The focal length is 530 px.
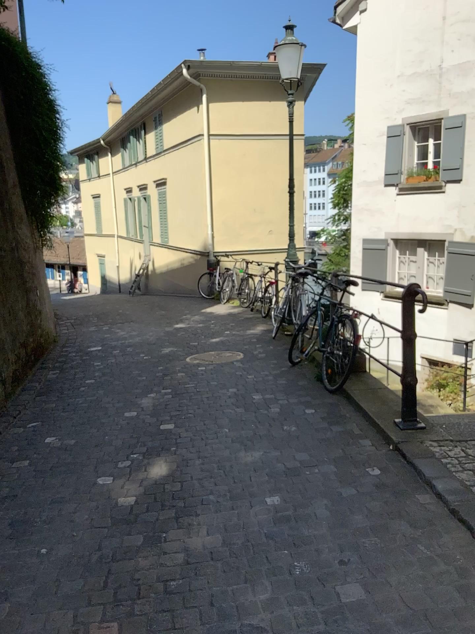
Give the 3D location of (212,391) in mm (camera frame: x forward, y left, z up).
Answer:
(4941, 238, -705)

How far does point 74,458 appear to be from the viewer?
11.6ft

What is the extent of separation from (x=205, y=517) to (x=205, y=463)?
0.65 metres

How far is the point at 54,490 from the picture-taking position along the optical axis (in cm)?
309

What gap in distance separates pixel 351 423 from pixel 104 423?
75.1 inches

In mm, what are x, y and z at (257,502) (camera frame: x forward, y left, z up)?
(2785, -98, -979)

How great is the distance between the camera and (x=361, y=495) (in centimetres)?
277

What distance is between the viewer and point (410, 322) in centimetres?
340

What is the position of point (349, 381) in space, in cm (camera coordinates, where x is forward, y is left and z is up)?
(480, -99, -60)

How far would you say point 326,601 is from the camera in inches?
78.8

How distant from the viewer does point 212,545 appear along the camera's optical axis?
243cm

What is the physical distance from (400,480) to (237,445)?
1.11 metres

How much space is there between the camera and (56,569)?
233 centimetres

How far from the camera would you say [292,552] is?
2.33 meters

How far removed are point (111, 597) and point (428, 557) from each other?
51.3 inches

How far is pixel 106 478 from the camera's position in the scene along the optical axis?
3.20 meters
